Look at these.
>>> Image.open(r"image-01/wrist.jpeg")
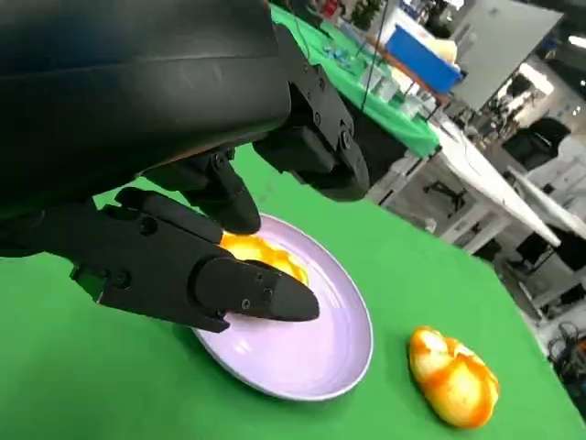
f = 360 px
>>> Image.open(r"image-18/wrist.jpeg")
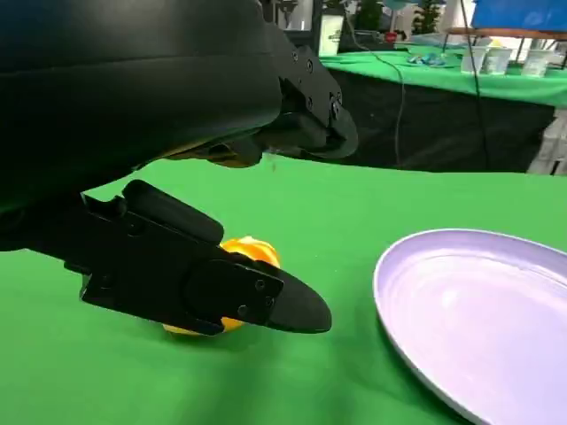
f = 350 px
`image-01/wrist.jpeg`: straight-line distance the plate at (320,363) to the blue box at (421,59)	994 mm
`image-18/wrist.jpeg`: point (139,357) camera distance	220 mm
